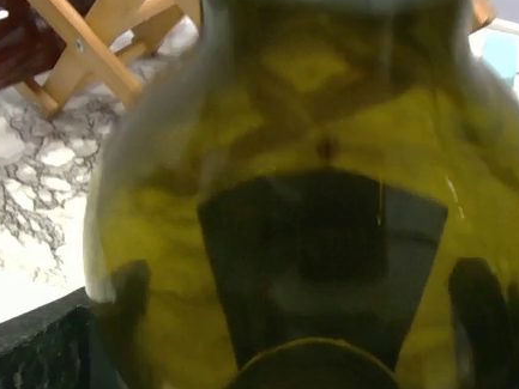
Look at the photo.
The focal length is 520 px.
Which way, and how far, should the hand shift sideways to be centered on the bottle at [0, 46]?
20.8 cm to the left.
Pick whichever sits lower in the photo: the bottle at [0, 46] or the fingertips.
The fingertips.
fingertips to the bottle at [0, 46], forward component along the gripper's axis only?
21.4 cm.
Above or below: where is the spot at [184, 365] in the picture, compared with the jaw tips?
Below.
